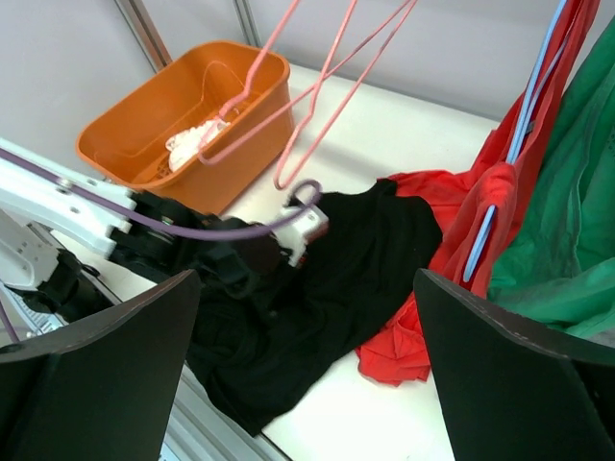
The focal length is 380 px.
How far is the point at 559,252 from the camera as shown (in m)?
0.404

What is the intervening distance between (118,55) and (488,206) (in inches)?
33.22

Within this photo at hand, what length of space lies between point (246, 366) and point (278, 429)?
9.3 centimetres

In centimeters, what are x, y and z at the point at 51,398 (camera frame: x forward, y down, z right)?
(6.6, 2.9, -4.6)

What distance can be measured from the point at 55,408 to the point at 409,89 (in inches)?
35.51

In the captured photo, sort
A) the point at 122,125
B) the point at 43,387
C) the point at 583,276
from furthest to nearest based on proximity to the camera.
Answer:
the point at 122,125
the point at 583,276
the point at 43,387

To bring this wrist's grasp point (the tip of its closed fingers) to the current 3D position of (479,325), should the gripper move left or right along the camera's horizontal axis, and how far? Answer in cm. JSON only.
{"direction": "right", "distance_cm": 4.4}

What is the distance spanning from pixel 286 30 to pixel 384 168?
19.62 inches

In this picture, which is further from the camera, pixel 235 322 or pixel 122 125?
pixel 122 125

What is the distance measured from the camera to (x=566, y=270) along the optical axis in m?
0.370

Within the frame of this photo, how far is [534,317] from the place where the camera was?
356mm

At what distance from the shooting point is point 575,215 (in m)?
0.388

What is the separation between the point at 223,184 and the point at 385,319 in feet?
1.210

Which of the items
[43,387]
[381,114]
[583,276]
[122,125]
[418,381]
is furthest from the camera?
[381,114]

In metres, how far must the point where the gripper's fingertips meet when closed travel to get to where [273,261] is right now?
0.271

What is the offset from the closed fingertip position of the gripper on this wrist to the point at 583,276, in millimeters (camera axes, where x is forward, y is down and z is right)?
(121, 12, 202)

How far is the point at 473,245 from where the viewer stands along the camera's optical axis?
25.7 centimetres

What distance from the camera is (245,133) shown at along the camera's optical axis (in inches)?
25.41

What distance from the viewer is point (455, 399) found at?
0.111 m

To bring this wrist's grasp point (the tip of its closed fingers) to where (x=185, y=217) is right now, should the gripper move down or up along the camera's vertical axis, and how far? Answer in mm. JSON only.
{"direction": "up", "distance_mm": 37}

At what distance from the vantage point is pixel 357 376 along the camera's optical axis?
1.693ft

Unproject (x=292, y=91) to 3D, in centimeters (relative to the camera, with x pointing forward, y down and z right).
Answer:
(91.9, -35.4, -3.9)

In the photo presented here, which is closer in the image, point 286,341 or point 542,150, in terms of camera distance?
point 542,150

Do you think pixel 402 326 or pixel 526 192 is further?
pixel 402 326

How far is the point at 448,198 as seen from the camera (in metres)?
0.613

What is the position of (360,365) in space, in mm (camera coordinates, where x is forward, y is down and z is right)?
(497, 173, 70)

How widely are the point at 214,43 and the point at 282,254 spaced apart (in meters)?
0.553
